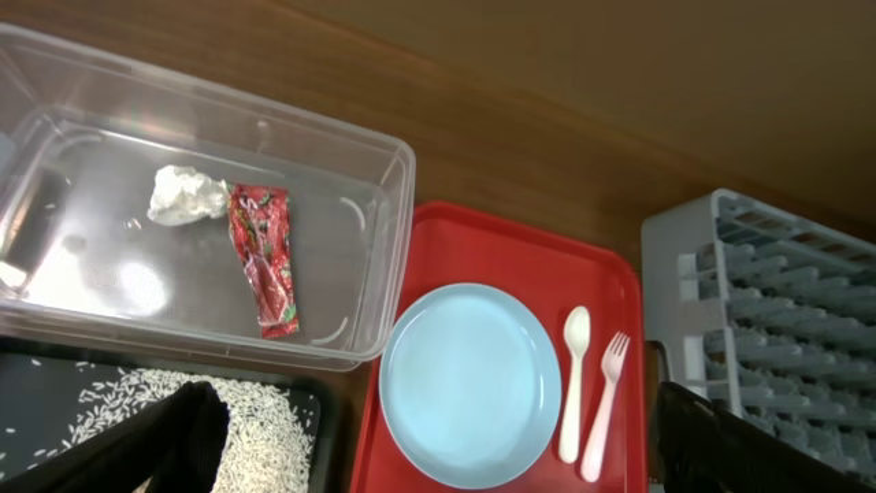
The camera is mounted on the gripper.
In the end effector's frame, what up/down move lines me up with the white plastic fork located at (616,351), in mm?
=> 246 down
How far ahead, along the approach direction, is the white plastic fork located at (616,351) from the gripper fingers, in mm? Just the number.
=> 319
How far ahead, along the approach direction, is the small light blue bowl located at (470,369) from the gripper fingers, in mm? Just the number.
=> 266
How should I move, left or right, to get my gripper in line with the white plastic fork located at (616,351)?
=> right
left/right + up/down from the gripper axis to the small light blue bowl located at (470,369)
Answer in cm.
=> 3.0 to the right, then 22.4 down
